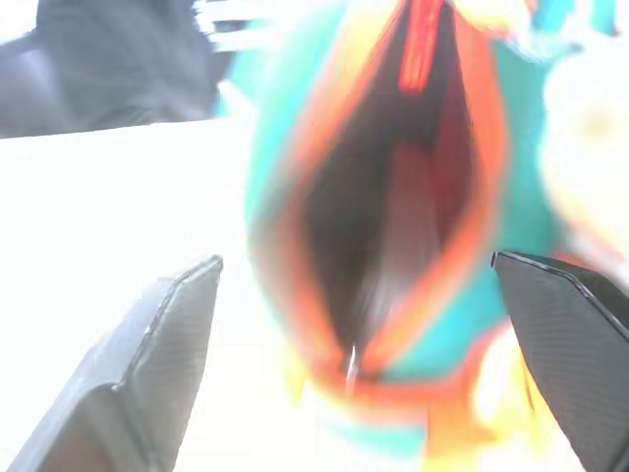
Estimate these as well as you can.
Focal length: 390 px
<question>Range to the spot at pixel column 571, row 383? Tell me briefly.</question>
<answer>That's 7.3 cm.</answer>
<question>How much is the distance from the spot at pixel column 571, row 383 to the spot at pixel column 534, row 277? Tell me briefly.</question>
<answer>My estimate is 2.3 cm.</answer>
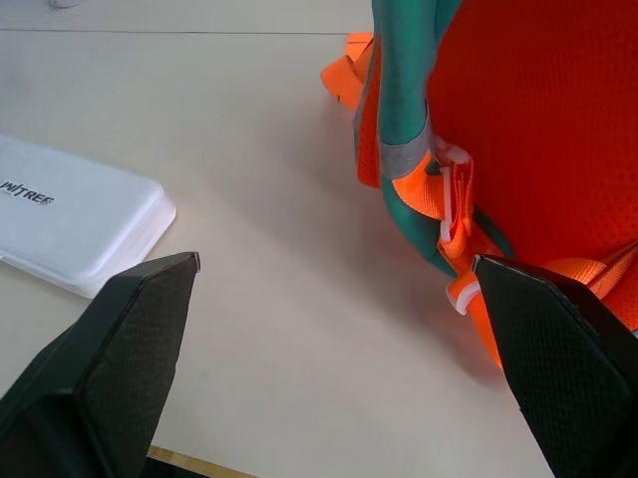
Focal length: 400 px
<question>Range to the spot at pixel column 448, row 198? Tell me briefly.</question>
<answer>That's 15.3 cm.</answer>
<question>How much is the distance from the spot at pixel column 542, row 291 to the spot at pixel column 88, row 249? Tell me briefly.</question>
<answer>My estimate is 21.2 cm.</answer>
